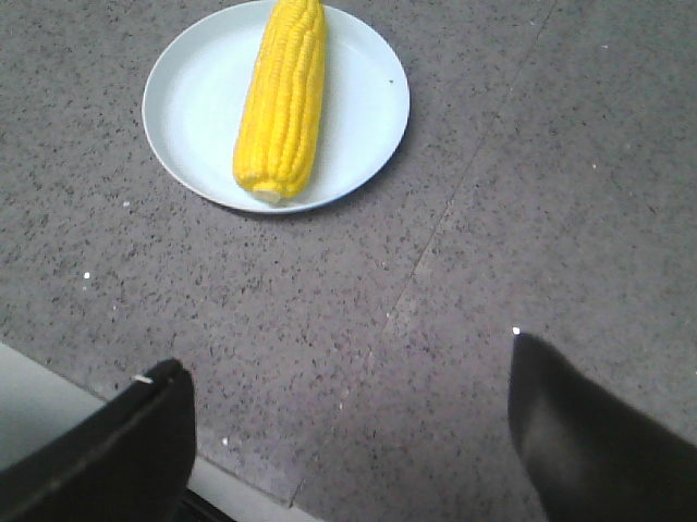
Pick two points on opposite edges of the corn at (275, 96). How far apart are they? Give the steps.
Actual size ≈ 4.9 cm
Edges: (249, 90), (321, 107)
Apparent size = √((321 - 249)² + (107 - 90)²) = 74 px
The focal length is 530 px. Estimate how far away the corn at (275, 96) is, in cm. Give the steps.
Depth = focal length × actual size / apparent size = 530 × 4.9 / 74 = 35.1 cm
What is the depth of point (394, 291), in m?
0.341
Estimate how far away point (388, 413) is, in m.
0.311
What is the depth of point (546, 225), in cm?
36.3
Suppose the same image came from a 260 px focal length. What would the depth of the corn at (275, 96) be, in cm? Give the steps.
Depth = focal length × actual size / apparent size = 260 × 4.9 / 74 = 17.2 cm
